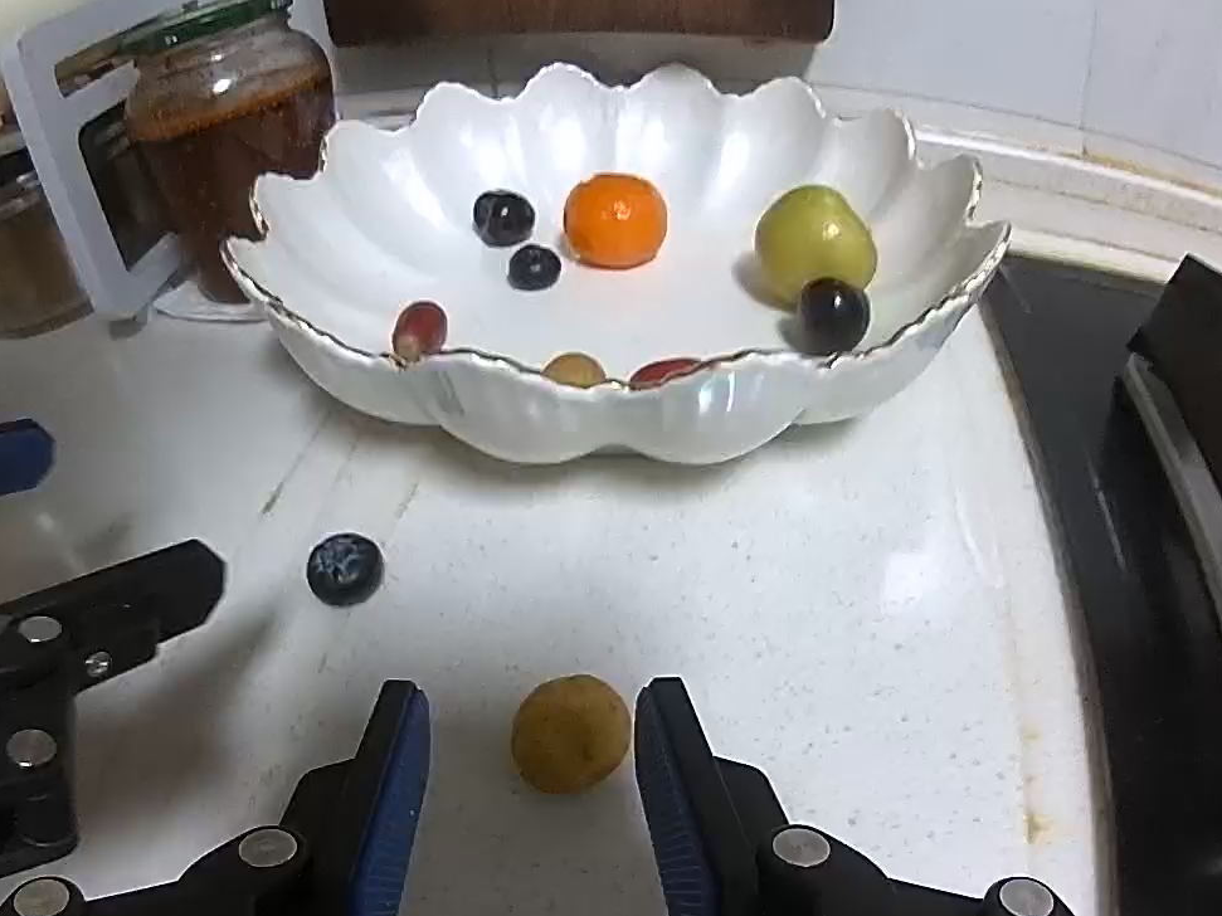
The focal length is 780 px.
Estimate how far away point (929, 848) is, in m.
0.145
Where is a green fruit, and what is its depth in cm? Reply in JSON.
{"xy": [809, 230], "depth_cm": 25.8}
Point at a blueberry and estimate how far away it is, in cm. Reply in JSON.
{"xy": [341, 571], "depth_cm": 21.0}
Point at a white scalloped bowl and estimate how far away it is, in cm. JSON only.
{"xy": [376, 230], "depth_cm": 33.1}
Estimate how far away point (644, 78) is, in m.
0.361
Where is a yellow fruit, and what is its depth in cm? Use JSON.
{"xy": [571, 730], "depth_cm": 16.1}
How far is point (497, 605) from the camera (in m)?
0.212
